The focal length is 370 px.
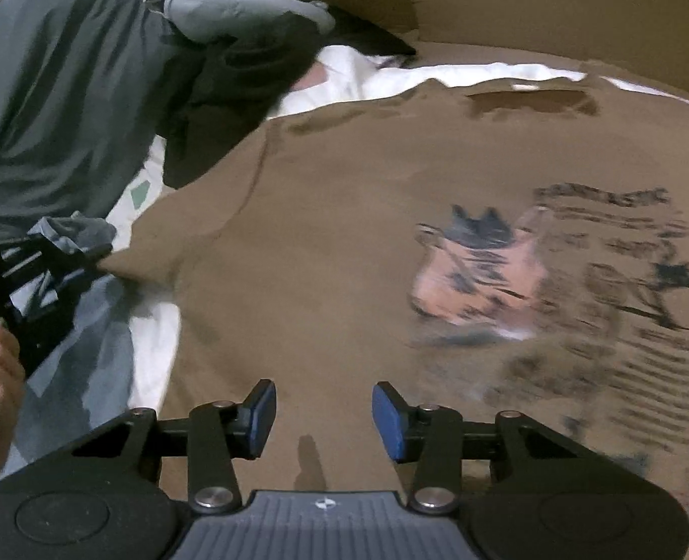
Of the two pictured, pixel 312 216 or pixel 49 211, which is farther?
pixel 49 211

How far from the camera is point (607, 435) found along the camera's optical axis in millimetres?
142

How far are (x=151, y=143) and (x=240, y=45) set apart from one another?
0.203m

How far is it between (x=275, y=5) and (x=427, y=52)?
256 mm

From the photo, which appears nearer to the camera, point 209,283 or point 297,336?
point 297,336

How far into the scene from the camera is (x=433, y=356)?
20.2cm

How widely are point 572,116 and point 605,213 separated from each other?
5.19 inches

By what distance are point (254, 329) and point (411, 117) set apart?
9.98 inches

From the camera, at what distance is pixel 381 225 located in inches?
10.81

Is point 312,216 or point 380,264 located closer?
point 380,264

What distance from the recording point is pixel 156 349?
273mm

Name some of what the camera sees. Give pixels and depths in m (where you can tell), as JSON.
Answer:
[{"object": "cardboard wall", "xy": [557, 9]}, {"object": "big brown t-shirt", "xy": [331, 270], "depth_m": 0.264}, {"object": "dark green garment", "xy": [44, 94], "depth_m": 0.355}]

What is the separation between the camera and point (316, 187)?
0.319 meters

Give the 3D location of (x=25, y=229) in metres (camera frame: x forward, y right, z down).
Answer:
(0.384, -0.454, -0.080)

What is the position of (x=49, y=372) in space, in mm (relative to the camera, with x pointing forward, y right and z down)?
(251, -267, 80)

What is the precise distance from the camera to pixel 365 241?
270mm

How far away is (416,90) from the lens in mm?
372

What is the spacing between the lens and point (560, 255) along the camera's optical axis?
210mm
